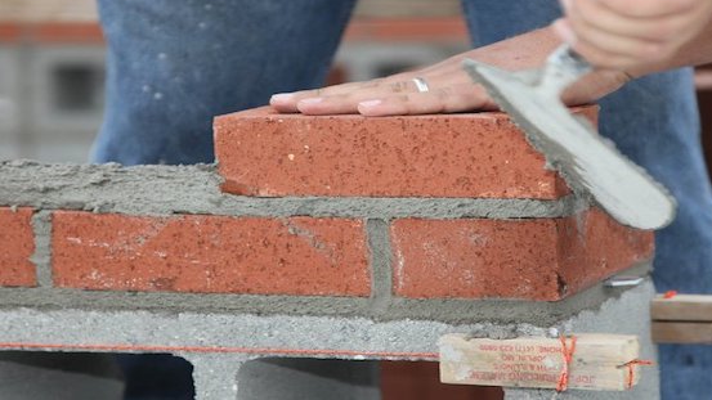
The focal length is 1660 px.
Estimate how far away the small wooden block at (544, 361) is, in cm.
179.7
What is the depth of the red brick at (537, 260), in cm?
184.2
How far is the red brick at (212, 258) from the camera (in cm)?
192.9
